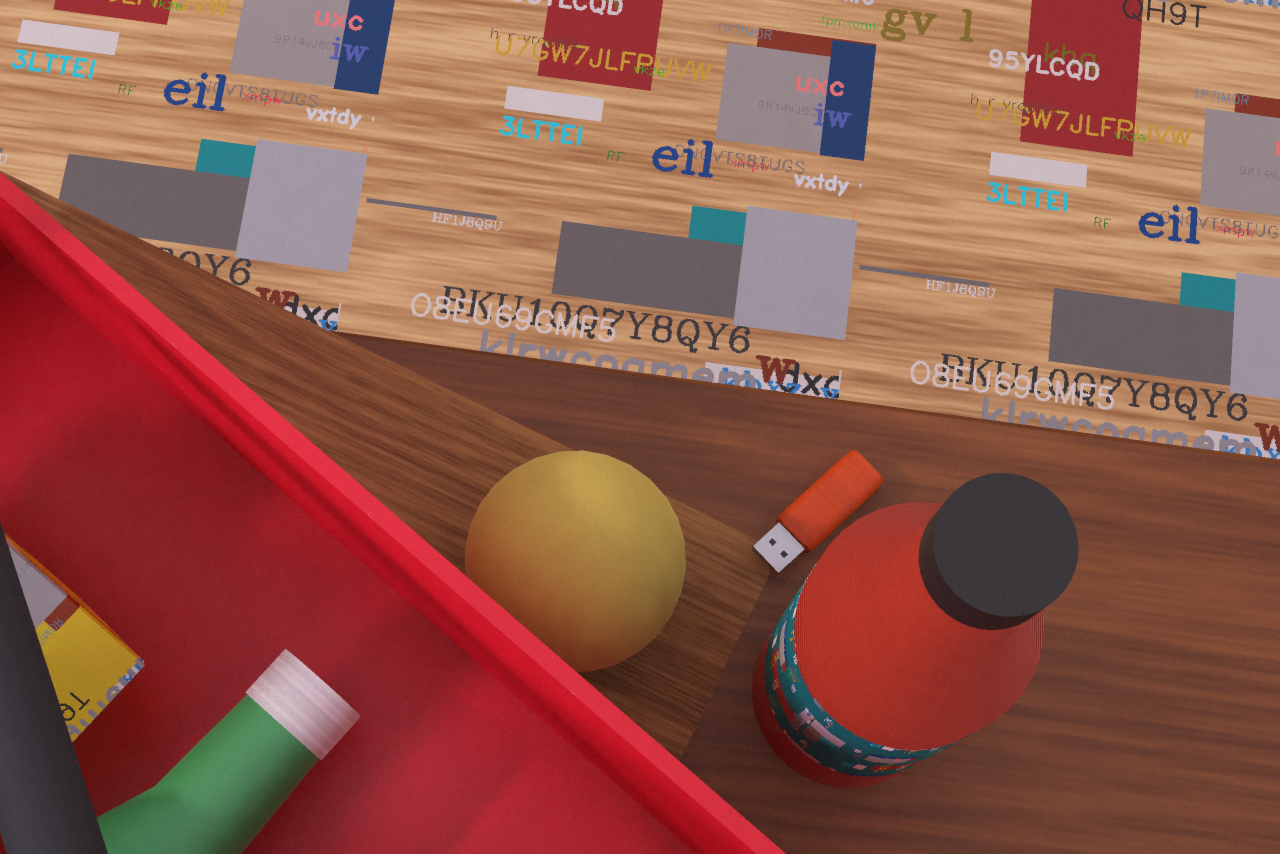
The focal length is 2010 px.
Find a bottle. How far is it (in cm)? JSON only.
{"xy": [914, 630], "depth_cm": 45.2}
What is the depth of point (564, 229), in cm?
132.7
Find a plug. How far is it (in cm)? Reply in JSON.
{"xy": [818, 511], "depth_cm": 63.9}
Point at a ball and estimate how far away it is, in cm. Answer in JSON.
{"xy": [580, 555], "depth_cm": 57.4}
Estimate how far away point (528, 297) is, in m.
1.313
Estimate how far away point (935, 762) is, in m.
0.630
